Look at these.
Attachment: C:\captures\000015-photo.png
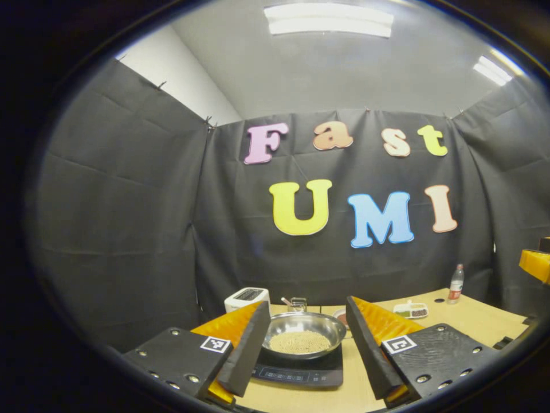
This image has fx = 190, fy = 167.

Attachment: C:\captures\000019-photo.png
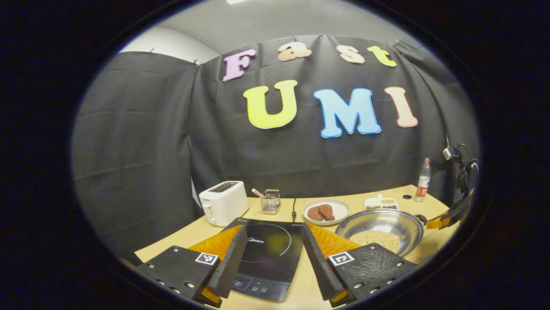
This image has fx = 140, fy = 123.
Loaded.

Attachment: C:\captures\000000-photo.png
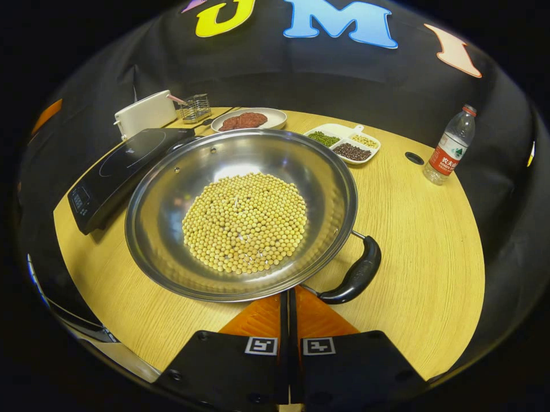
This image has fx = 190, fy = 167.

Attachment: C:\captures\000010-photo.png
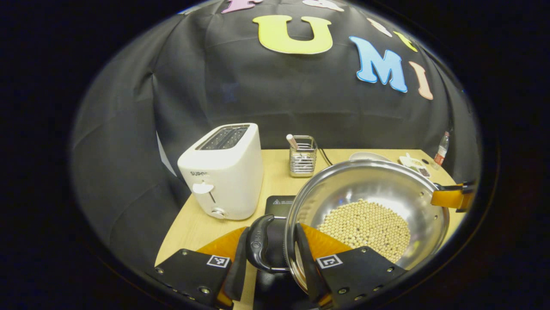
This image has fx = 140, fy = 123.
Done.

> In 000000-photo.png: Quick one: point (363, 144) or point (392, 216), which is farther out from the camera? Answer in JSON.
{"estimate": "point (363, 144)"}
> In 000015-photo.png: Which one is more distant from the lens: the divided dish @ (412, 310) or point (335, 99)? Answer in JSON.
{"estimate": "point (335, 99)"}
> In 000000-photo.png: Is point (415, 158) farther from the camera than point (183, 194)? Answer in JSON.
{"estimate": true}
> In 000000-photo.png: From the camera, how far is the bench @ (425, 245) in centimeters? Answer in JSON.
{"estimate_cm": 20.3}
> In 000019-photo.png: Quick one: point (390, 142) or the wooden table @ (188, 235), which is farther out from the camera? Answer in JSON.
{"estimate": "point (390, 142)"}
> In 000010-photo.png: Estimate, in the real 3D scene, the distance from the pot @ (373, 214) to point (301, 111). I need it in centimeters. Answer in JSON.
{"estimate_cm": 47.6}
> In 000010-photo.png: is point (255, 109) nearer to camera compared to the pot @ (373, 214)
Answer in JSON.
{"estimate": false}
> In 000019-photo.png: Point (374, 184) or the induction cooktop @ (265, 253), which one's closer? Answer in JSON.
{"estimate": "induction cooktop @ (265, 253)"}
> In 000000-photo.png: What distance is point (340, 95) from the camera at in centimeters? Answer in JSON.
{"estimate_cm": 47.1}
